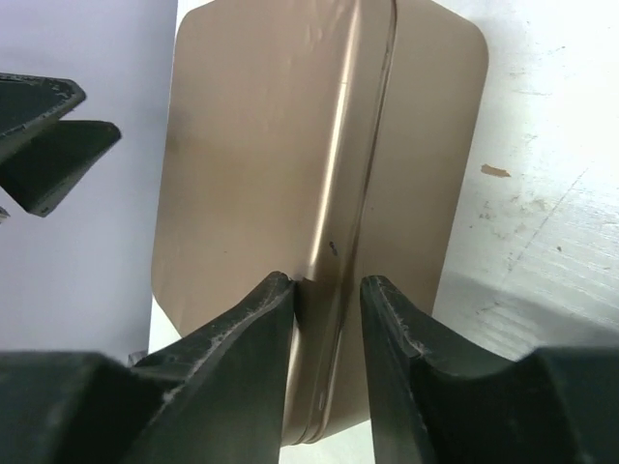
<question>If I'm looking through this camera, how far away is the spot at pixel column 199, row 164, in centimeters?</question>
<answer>22.2 centimeters</answer>
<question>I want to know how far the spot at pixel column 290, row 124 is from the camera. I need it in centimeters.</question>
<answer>15.1 centimeters</answer>
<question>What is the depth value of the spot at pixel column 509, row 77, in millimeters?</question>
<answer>154 millimeters</answer>
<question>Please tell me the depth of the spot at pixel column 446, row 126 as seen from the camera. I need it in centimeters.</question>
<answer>15.4 centimeters</answer>
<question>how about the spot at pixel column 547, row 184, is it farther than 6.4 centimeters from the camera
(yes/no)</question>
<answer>Yes</answer>
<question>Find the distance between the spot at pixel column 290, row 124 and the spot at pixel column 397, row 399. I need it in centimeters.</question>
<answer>10.2 centimeters</answer>
